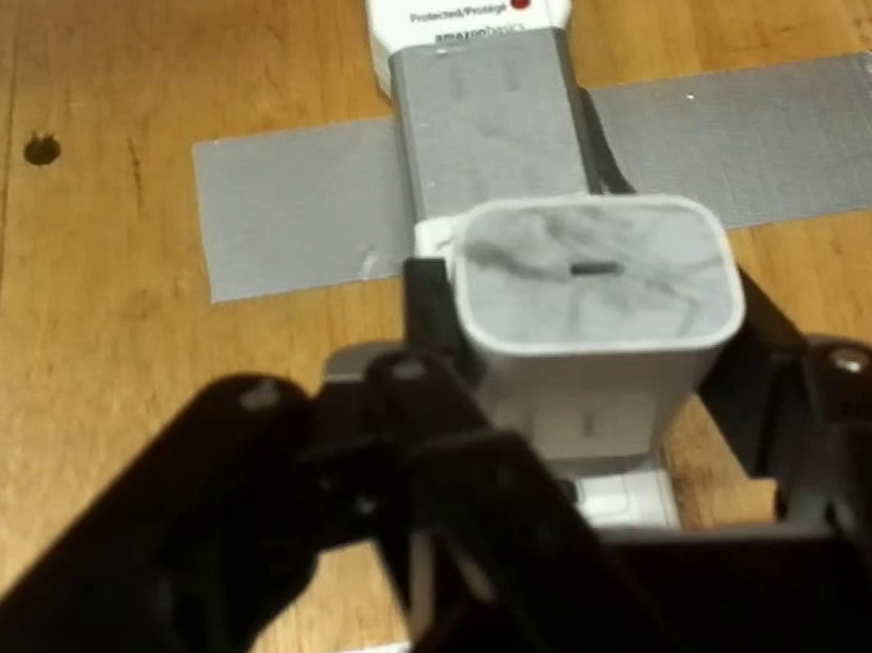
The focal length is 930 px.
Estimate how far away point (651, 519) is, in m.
0.177
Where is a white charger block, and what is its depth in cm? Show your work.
Location: (597, 281)
Opposite edges: (469, 339), (742, 319)
Span in pixels = sqrt((742 - 469)**2 + (339 - 319)**2) = 274 px
Real span ~ 4.2 cm
Distance = focal length * real span / span in pixels = 930 * 4.2 / 274 = 14.3 cm
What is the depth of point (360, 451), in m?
0.116
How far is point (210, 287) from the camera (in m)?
0.231
